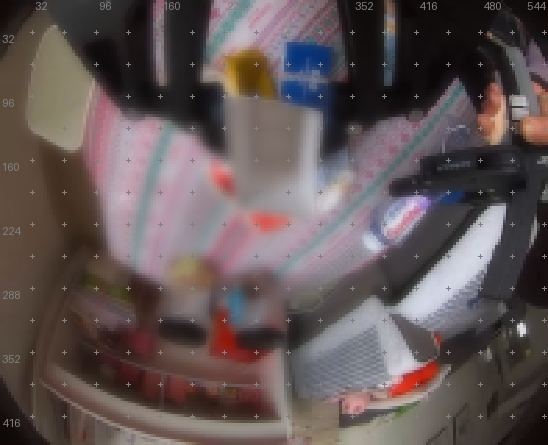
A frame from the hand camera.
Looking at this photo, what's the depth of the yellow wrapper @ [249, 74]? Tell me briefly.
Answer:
It's roughly 17.4 cm from the lens.
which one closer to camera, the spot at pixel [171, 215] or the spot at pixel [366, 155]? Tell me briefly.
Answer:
The closer one is the spot at pixel [366, 155].
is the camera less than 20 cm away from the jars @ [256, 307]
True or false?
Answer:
False.
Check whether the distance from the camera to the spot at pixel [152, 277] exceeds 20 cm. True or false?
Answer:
True.
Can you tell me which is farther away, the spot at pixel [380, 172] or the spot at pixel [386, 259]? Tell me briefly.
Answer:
The spot at pixel [386, 259], it's more distant.
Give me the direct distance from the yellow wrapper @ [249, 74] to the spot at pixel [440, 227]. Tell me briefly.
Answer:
65.8 cm
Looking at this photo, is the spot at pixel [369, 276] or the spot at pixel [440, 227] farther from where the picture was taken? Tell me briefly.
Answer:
The spot at pixel [369, 276] is further away.
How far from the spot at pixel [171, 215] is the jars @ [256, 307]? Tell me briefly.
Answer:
The distance is about 22.9 cm.
